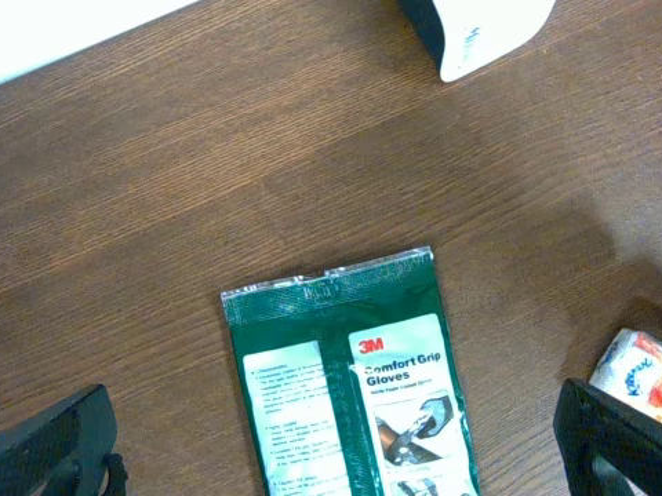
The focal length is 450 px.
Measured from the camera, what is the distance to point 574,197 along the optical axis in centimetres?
31.7

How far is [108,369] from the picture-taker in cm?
30.4

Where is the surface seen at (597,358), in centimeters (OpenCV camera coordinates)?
(18.2, 7.6, 30.0)

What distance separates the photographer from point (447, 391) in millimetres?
286

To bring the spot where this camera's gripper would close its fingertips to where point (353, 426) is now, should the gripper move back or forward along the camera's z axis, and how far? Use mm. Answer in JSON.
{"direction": "forward", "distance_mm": 185}

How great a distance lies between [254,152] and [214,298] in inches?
4.26

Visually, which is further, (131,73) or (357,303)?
(131,73)

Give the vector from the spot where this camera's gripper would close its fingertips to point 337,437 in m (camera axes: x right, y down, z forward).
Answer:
(0.003, 0.085, 0.184)

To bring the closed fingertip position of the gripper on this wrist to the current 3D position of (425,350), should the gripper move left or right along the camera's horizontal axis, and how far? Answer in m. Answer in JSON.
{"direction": "right", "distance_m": 0.061}

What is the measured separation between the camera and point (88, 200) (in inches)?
12.69

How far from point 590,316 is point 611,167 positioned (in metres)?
0.110

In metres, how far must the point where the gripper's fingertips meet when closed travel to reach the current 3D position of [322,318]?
0.199

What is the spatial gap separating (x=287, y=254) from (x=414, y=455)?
0.155m

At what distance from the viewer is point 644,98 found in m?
0.327

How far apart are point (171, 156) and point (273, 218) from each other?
88 mm

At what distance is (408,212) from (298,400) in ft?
0.482

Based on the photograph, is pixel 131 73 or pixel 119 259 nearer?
pixel 119 259

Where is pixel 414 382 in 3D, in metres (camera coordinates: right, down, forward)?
(0.054, 0.086, 0.287)

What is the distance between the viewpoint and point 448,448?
11.24 inches

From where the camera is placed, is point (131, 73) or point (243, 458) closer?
point (243, 458)

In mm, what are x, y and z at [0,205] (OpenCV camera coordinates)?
(-238, -30, 323)

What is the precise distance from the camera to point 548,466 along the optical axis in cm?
29.0

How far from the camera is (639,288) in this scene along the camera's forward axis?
0.306m

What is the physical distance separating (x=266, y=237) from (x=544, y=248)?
0.195m

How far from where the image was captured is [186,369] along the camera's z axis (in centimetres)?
30.4
